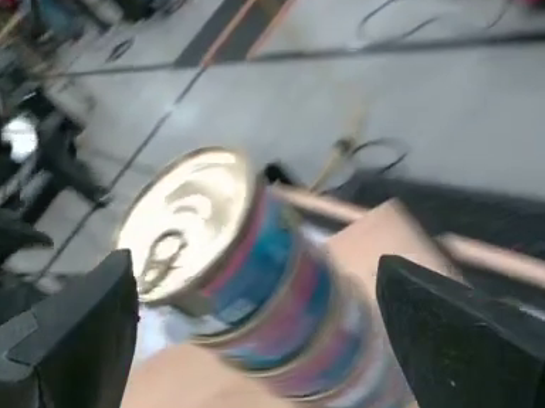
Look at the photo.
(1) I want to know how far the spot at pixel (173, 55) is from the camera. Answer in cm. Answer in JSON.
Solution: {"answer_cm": 377.7}
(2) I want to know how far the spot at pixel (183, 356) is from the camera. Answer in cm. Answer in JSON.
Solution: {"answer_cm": 43.9}
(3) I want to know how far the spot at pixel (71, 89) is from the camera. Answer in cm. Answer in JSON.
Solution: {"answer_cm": 474.4}
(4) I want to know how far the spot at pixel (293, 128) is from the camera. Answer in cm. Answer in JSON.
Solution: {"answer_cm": 231.9}
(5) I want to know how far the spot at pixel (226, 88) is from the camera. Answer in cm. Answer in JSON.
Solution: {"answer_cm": 293.3}
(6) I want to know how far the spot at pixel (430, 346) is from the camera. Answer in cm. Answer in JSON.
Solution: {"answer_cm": 9.2}
